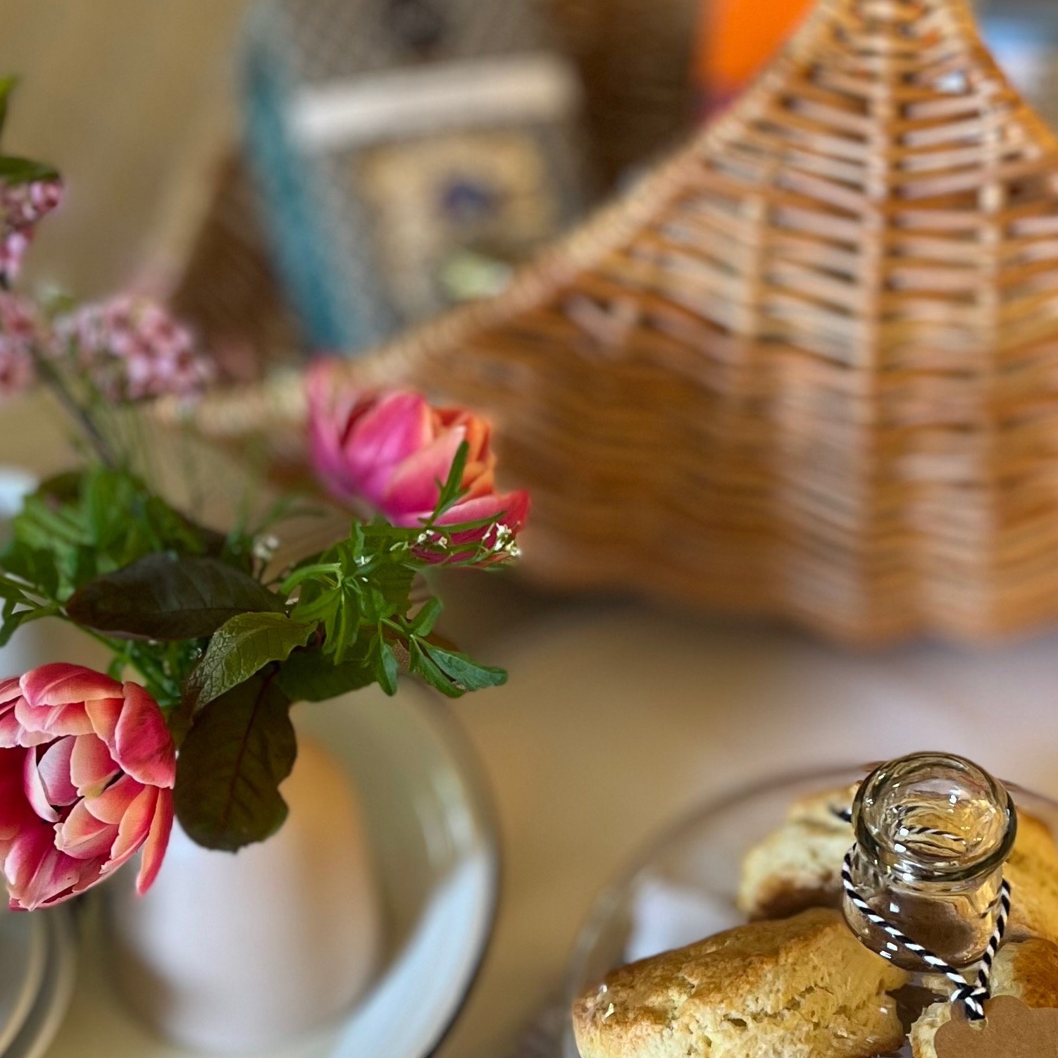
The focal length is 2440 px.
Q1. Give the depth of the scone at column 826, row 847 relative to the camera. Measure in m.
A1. About 0.569 meters

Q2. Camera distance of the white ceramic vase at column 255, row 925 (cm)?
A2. About 59.6 centimeters

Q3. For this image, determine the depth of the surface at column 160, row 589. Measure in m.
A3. About 0.538 meters

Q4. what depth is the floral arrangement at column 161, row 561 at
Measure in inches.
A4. About 21.4 inches

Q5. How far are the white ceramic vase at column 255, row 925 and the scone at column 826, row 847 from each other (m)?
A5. About 0.139 meters

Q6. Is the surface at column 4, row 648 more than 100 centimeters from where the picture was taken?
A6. No

